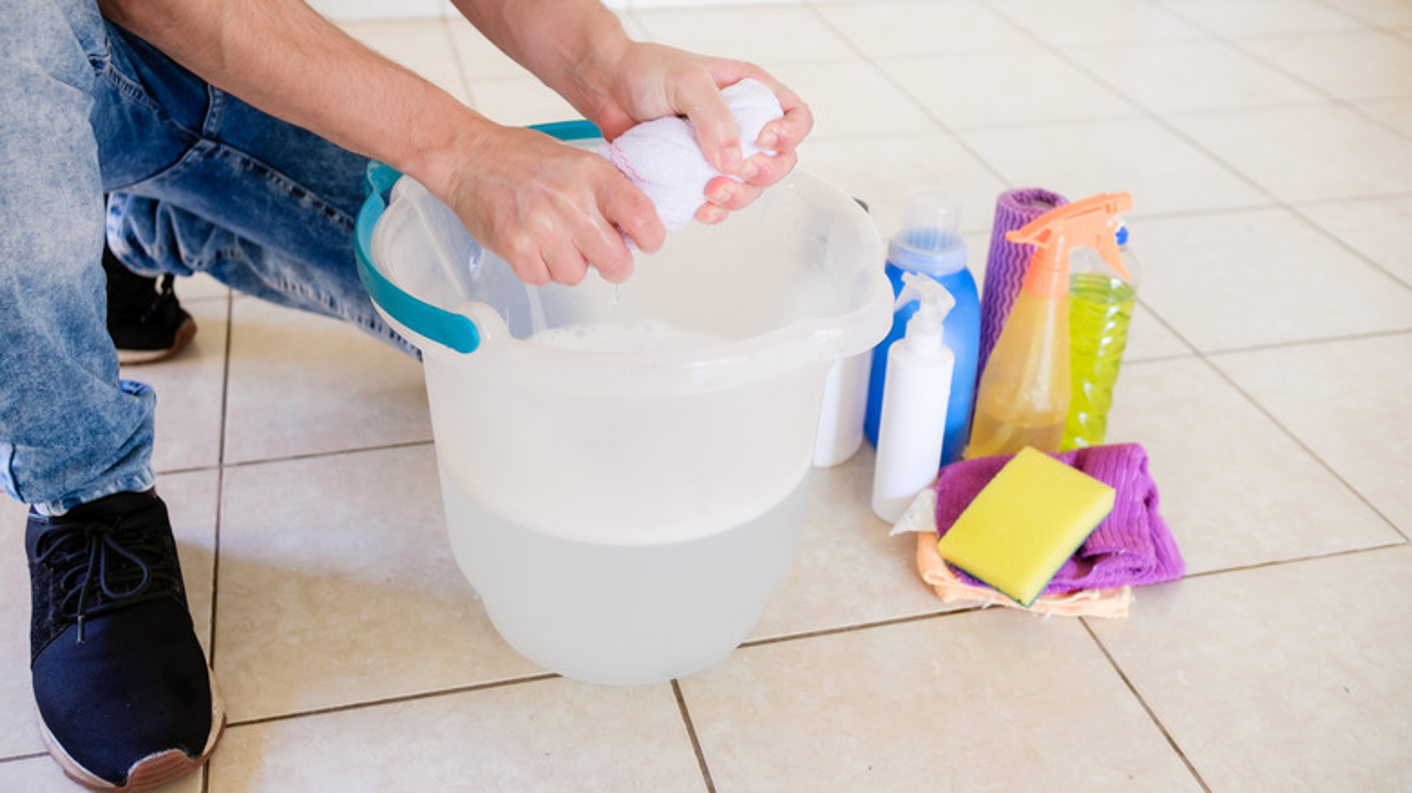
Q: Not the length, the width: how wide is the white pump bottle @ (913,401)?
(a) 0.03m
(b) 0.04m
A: b
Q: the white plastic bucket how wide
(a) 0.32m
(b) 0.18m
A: a
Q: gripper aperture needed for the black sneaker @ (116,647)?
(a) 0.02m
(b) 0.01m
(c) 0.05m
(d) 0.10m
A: d
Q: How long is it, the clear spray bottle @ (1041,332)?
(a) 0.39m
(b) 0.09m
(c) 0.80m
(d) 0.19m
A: d
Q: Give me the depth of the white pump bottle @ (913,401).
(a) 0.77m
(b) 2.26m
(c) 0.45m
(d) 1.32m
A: d
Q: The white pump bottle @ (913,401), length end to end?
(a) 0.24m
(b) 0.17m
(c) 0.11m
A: b
